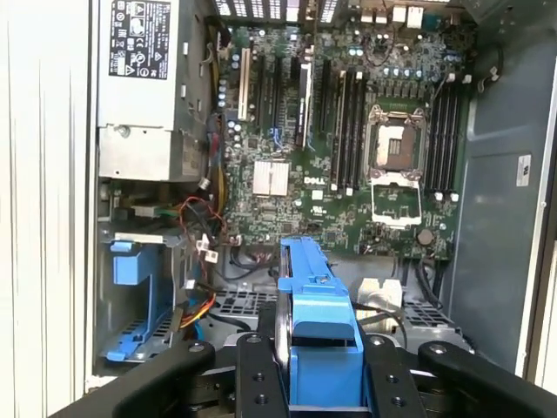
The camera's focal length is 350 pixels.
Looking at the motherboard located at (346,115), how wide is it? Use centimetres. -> 30.6
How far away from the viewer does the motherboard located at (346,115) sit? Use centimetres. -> 43.7
